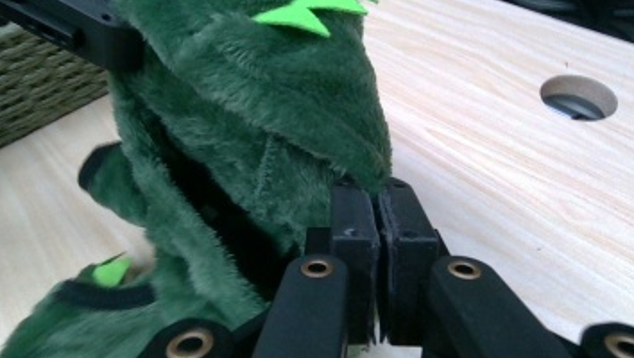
the spot at pixel (402, 272) depth estimate = 75 millimeters
farther from viewpoint the spot at pixel (446, 280) vs the spot at pixel (432, 115) = the spot at pixel (432, 115)
nearest pick (the spot at pixel (104, 264), the spot at pixel (240, 181)) = the spot at pixel (240, 181)
the spot at pixel (163, 49) distance from viewpoint = 119 millimeters
depth to the spot at pixel (531, 167) = 241 millimeters
the spot at pixel (104, 264) ↔ the spot at pixel (432, 115) distance = 233 millimeters
